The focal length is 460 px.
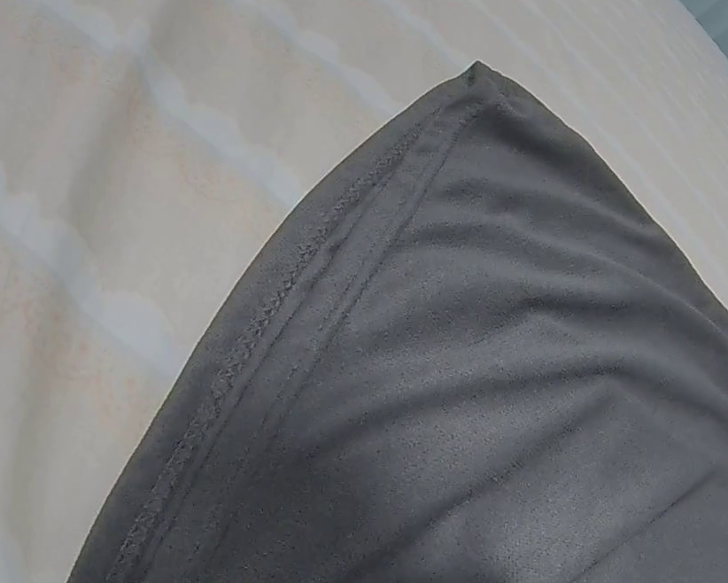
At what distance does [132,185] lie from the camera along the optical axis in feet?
0.50

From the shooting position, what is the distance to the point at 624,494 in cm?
17.5

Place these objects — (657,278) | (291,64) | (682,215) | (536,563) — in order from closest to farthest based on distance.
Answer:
(536,563)
(291,64)
(657,278)
(682,215)

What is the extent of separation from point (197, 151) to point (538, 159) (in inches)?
6.78

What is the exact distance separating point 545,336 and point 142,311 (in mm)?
157

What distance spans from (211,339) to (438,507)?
92mm

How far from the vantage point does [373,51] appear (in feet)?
0.77

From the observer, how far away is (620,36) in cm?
45.1

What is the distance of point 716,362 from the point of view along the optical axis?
0.826 ft

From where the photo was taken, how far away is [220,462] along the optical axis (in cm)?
12.3

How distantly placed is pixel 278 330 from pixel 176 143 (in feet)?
0.26

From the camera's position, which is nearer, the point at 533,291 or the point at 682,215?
the point at 533,291

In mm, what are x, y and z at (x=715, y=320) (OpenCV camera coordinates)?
(245, 9, 270)

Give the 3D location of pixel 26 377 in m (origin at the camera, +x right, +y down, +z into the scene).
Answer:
(-0.095, 0.019, 0.114)

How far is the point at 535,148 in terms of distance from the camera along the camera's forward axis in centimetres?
24.5

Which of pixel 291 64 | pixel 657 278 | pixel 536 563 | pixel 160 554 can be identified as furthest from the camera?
pixel 657 278

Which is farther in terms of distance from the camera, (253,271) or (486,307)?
(486,307)

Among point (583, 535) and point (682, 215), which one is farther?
point (682, 215)

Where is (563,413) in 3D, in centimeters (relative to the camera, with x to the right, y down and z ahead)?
(8.5, 5.0, 17.8)

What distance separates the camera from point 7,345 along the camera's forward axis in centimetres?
11.5

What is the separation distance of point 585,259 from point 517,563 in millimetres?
155

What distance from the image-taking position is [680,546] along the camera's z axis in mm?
178

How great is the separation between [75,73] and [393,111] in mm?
136
